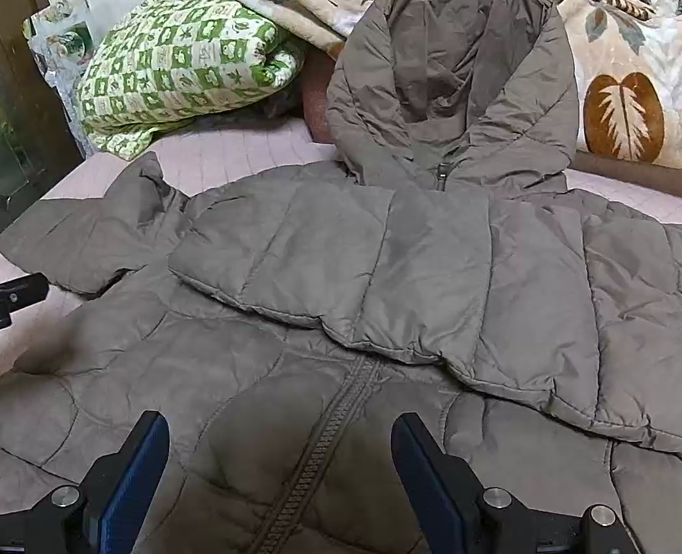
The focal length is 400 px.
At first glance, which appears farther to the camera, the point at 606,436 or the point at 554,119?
the point at 554,119

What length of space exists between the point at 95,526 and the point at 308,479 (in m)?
0.119

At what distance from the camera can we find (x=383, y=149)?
0.366m

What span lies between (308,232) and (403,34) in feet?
0.889

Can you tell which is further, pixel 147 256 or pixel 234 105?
pixel 234 105

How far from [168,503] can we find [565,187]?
396 mm

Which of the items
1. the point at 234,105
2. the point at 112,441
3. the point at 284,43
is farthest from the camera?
the point at 234,105

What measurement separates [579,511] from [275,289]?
0.201 meters

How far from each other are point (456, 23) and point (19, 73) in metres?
1.134

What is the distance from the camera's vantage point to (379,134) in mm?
381

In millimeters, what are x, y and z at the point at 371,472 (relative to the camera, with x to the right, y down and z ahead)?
(16, 86, 160)

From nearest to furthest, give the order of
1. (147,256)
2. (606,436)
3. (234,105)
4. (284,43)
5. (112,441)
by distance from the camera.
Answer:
(606,436), (112,441), (147,256), (284,43), (234,105)

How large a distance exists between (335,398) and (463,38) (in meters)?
0.391

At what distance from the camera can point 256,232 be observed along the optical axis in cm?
26.5

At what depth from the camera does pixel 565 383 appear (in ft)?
0.544

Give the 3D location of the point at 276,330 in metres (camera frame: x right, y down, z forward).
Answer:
(-0.039, 0.033, 0.239)

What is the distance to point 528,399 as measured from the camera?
17.3 cm

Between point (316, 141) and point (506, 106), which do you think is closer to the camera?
point (506, 106)

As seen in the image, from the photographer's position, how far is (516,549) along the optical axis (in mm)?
54

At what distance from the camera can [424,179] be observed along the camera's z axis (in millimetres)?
356

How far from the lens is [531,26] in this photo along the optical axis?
0.327 m

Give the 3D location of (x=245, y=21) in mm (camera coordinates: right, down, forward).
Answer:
(-113, -351, 444)

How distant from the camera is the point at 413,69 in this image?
37.8 centimetres
